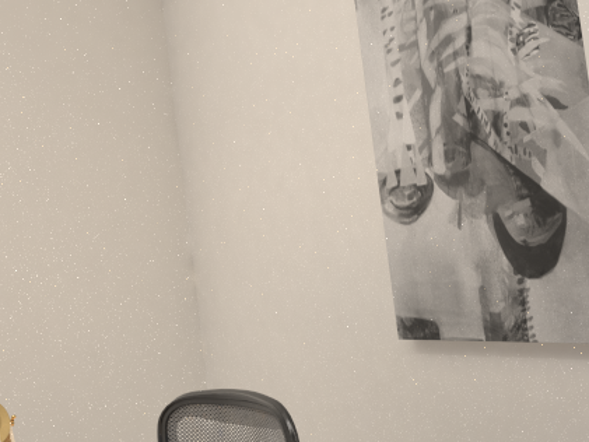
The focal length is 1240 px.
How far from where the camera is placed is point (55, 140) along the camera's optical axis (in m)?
3.85

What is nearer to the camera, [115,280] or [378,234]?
[378,234]

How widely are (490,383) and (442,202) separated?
0.44 metres

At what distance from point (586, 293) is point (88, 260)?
1.76 meters

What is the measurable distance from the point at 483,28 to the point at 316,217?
89 centimetres

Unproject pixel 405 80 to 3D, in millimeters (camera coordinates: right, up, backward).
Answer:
(272, 347, -3058)

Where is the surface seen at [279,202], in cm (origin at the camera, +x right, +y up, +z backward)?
(-5, 6, -365)

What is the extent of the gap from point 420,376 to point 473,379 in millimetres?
197

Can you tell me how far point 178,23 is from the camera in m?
4.03

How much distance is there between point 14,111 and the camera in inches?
149

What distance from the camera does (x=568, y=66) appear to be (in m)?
2.63

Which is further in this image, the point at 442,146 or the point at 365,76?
the point at 365,76

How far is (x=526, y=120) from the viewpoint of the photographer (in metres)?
2.74

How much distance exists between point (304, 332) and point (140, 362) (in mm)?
643

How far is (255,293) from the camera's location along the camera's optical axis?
381 centimetres

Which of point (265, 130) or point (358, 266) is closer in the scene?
point (358, 266)

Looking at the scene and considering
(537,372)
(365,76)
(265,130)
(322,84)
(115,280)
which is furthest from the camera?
(115,280)

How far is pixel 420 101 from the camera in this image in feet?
9.91

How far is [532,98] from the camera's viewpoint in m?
2.72

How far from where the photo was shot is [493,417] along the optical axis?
3.01m

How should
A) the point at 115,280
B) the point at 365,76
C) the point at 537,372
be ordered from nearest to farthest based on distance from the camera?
the point at 537,372 → the point at 365,76 → the point at 115,280

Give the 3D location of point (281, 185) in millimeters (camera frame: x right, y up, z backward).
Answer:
(-37, 105, -3629)

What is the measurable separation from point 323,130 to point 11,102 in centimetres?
102
